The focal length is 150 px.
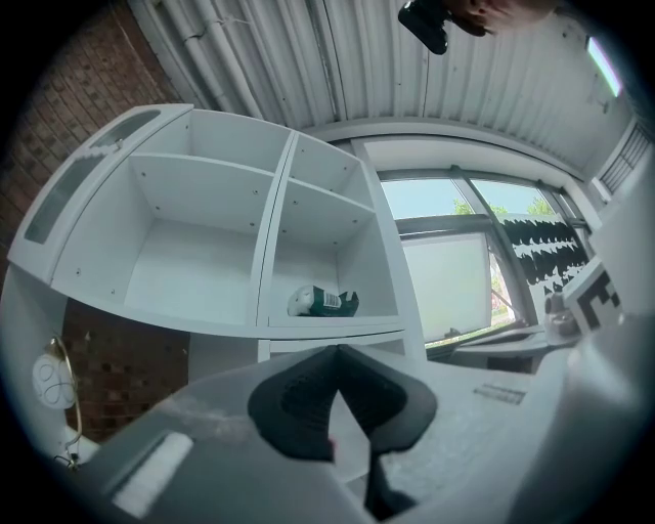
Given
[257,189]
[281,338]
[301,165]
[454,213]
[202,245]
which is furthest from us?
[454,213]

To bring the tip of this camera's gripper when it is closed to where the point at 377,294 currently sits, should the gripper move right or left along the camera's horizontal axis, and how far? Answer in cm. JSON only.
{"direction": "right", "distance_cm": 10.7}

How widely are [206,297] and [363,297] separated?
0.425 meters

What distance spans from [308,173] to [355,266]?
44.1 cm

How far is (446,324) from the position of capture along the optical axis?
89.1 cm

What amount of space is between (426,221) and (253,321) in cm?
112.8

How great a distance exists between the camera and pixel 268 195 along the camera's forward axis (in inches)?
10.80

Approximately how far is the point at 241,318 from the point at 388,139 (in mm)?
1519

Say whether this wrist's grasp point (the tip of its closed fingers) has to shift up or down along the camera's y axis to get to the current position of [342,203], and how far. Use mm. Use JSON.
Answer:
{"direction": "up", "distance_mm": 213}

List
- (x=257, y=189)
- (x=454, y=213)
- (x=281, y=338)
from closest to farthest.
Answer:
(x=281, y=338) → (x=257, y=189) → (x=454, y=213)

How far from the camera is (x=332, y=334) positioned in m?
0.221

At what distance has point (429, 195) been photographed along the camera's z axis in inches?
45.54

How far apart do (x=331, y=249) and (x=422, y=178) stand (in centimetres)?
131.5

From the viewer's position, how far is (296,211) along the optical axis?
1.307 ft

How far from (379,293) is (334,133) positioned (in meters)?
1.346

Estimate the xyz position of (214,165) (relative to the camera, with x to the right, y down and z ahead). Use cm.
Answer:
(-24.7, -21.1, 25.0)

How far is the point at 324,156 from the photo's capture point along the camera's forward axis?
52.8 cm

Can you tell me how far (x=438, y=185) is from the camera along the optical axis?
3.893 feet

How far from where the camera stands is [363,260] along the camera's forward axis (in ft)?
1.445

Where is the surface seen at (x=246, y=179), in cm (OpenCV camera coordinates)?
(-18.9, -19.1, 29.7)

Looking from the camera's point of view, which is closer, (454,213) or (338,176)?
(338,176)

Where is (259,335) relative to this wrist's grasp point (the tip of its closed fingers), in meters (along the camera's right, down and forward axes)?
(-0.098, 0.037, 0.067)

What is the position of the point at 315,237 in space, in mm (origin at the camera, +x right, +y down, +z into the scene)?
(-49, -89, 514)

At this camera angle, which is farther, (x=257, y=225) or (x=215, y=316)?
(x=257, y=225)

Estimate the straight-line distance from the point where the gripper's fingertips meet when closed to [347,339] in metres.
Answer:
0.139

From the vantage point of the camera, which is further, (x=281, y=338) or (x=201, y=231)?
(x=201, y=231)

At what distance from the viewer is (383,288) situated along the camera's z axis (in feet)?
1.159
